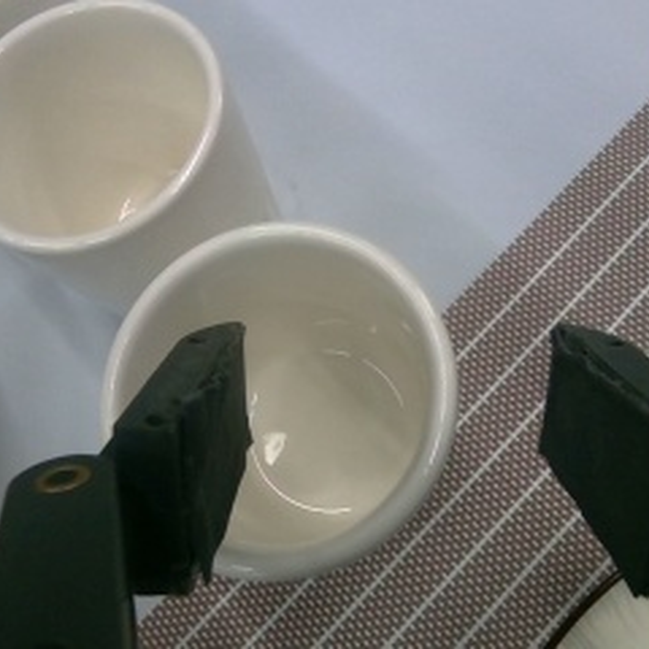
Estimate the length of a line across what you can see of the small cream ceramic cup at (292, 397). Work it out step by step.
True size ~ 6.2 cm
Endpoints: (178, 258), (397, 525)
Size in pixels = sqrt((397 - 178)**2 + (525 - 258)**2) = 345 px
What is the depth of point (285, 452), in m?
0.17
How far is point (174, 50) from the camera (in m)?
0.13
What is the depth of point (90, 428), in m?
0.18
